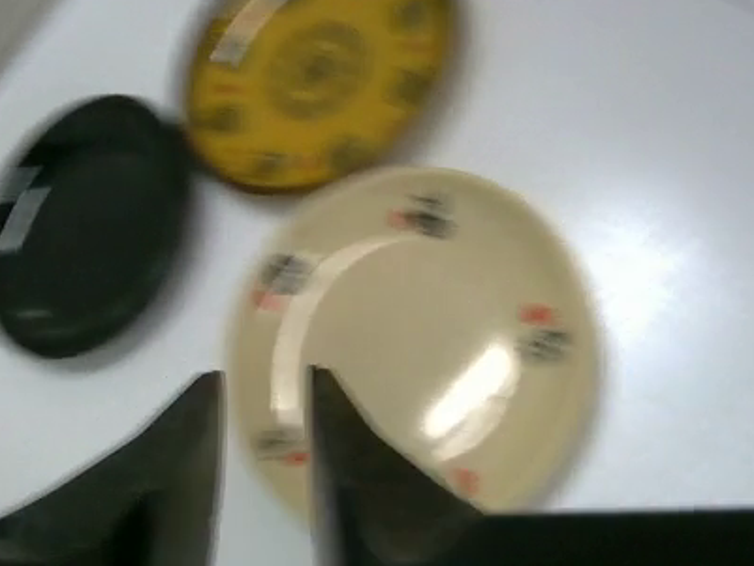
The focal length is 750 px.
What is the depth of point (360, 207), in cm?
31.7
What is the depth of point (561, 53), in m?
0.31
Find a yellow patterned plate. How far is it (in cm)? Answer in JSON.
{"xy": [322, 51], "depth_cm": 36.0}
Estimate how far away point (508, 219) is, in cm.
28.2
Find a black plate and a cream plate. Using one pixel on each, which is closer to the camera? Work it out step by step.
Black plate: at (89, 213), depth ≈ 39.6 cm
Cream plate: at (420, 283), depth ≈ 30.1 cm
Comparison: 30.1 < 39.6
Answer: cream plate
